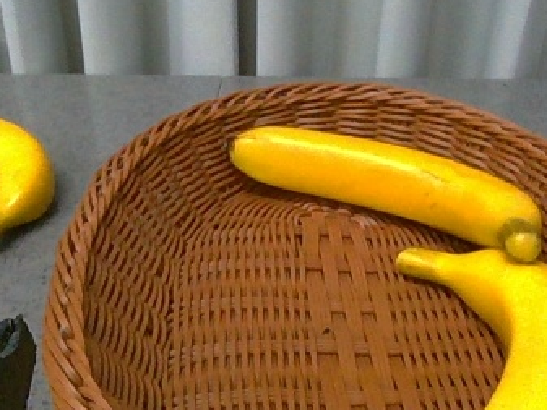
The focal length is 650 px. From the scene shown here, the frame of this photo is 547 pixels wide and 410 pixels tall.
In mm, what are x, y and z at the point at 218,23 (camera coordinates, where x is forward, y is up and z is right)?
(627, 179, -55)

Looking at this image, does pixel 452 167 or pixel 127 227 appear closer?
pixel 127 227

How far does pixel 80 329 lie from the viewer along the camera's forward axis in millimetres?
235

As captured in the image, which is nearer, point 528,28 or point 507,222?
point 507,222

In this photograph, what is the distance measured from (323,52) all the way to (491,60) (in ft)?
0.550

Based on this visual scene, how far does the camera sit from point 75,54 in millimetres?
666

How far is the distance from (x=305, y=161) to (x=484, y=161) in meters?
0.106

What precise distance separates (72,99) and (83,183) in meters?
0.161

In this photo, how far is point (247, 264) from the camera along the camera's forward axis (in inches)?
14.12

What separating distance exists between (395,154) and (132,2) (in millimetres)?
369

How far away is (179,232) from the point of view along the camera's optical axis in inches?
14.44

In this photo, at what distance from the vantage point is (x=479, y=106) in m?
0.597

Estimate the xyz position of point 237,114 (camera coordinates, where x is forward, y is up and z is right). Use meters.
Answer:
(0.409, 0.058, -0.023)

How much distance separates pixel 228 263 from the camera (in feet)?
1.172

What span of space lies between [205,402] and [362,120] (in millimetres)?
222

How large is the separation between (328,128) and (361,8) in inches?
10.58

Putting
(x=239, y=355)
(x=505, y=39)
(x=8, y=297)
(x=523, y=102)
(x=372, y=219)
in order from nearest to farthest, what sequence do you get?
1. (x=239, y=355)
2. (x=8, y=297)
3. (x=372, y=219)
4. (x=523, y=102)
5. (x=505, y=39)

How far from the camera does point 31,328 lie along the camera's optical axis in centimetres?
32.6

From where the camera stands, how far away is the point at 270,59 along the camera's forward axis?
0.657 meters

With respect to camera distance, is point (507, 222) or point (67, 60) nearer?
point (507, 222)

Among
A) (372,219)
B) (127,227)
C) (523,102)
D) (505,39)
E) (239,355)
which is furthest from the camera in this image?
(505,39)

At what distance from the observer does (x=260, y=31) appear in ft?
2.108

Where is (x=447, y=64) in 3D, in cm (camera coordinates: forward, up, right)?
(67.9, 14.7, 17.8)
